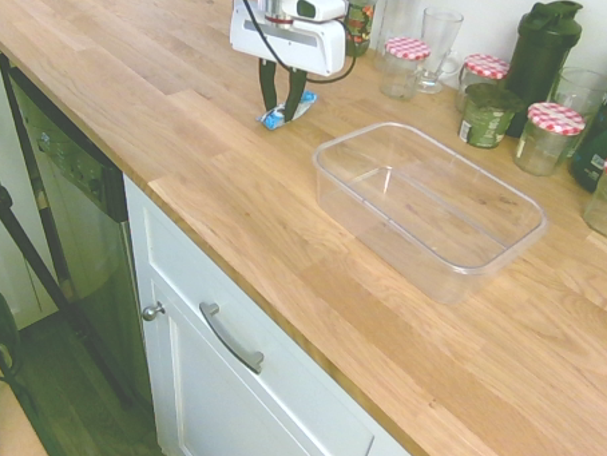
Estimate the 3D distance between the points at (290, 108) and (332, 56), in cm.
12.5
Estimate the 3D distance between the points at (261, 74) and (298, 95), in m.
0.075
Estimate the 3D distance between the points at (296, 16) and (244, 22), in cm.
12.0
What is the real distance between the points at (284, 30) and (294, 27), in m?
0.025
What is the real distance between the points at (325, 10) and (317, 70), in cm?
8.8
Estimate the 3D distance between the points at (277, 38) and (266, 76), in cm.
7.3
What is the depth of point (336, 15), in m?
0.737
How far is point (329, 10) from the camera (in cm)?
72.4
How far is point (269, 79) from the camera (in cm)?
84.5
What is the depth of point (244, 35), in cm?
82.8
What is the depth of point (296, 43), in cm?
77.3
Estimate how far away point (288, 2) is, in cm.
73.0
